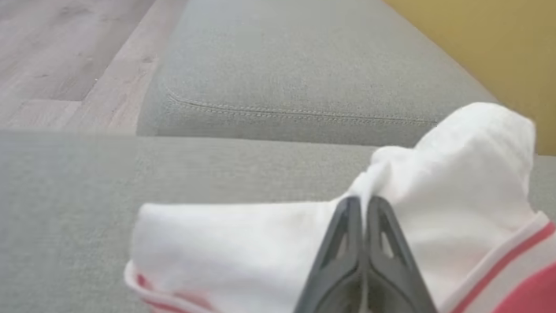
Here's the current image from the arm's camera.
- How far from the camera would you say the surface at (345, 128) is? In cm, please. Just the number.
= 51.0
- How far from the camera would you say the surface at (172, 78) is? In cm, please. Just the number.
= 54.4
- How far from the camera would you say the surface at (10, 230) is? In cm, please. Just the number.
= 24.8
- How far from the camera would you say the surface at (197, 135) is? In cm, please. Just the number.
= 49.6
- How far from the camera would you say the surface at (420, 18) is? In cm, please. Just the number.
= 101.6
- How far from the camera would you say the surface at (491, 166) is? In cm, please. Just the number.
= 10.5
